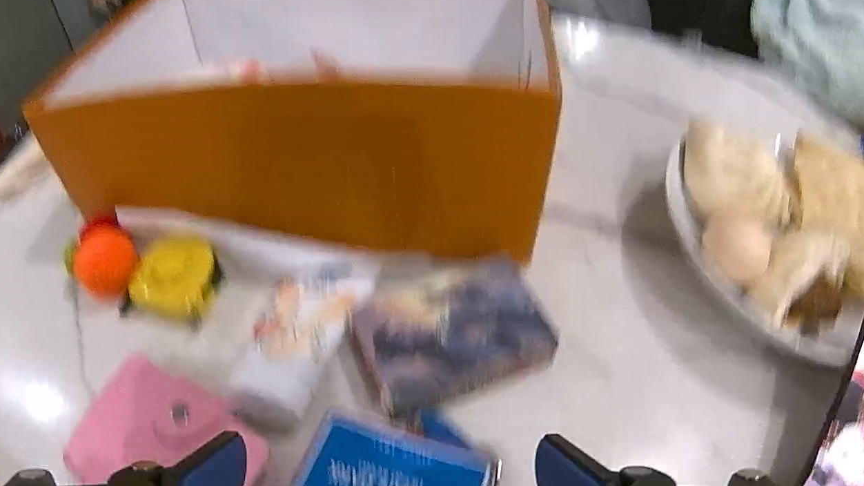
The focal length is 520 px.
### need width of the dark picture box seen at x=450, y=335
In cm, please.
6.4

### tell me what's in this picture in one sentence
a blurry view of a pale tabletop with a big open orange box, several small colorful items in front of it, and a white dish holding beige and tan things off to the right.

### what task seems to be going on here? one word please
sorting

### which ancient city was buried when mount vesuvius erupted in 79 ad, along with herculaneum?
it was pompeii.

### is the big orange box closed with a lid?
no, it's open

